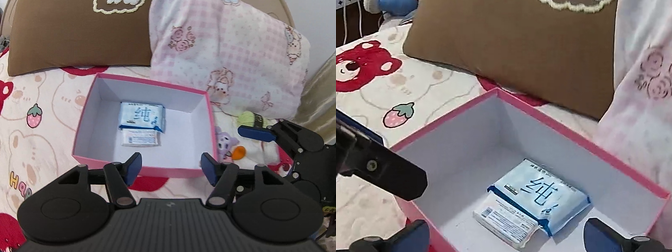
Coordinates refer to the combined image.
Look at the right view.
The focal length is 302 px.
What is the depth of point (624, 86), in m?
0.390
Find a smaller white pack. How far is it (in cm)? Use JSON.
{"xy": [505, 219], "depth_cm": 38.0}
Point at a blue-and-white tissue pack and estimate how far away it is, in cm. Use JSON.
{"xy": [540, 196], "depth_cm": 40.7}
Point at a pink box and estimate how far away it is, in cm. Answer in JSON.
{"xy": [659, 199], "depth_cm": 30.6}
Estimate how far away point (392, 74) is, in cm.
67.7
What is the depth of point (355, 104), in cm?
59.7
